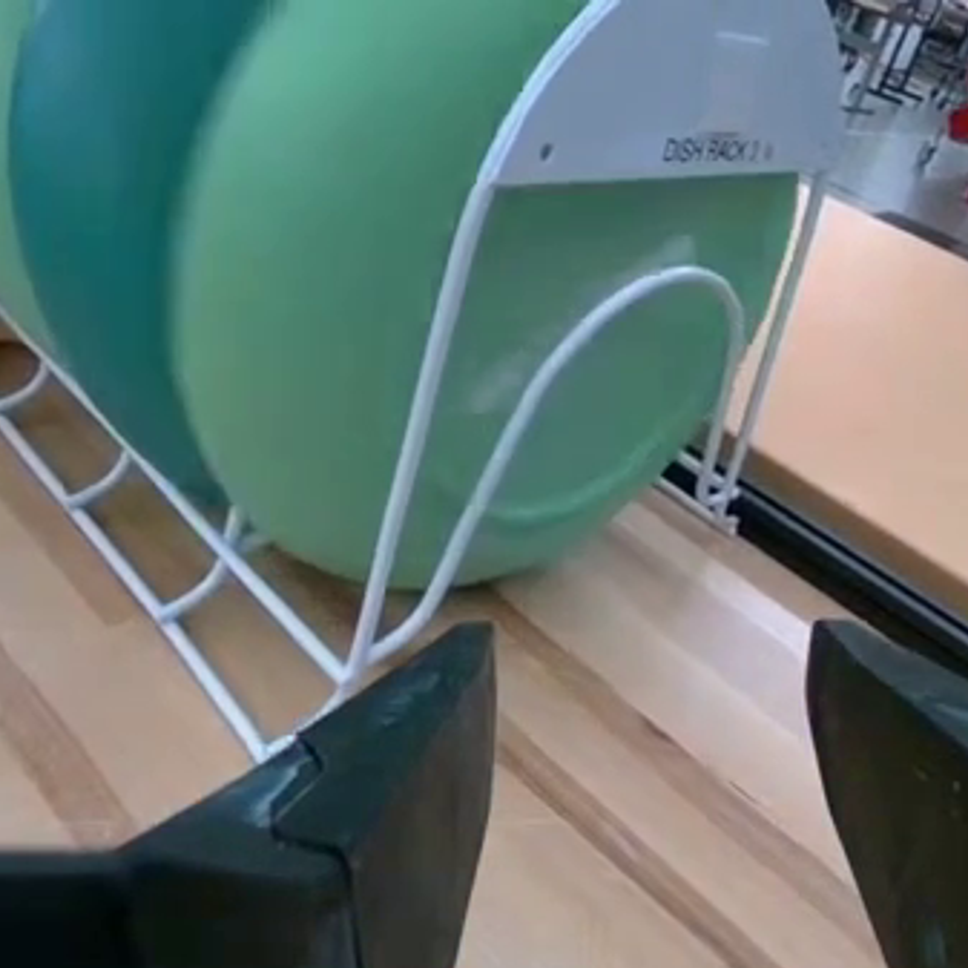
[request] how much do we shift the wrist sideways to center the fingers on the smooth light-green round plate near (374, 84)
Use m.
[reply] 0.054 metres to the left
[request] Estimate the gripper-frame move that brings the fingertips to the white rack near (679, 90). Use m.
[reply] 0.018 metres to the right, 0.073 metres up, 0.168 metres forward
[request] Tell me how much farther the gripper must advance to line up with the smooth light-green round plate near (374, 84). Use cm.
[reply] Roughly 13.3 centimetres
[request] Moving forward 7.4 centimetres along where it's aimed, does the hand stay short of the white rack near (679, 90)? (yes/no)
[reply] Yes
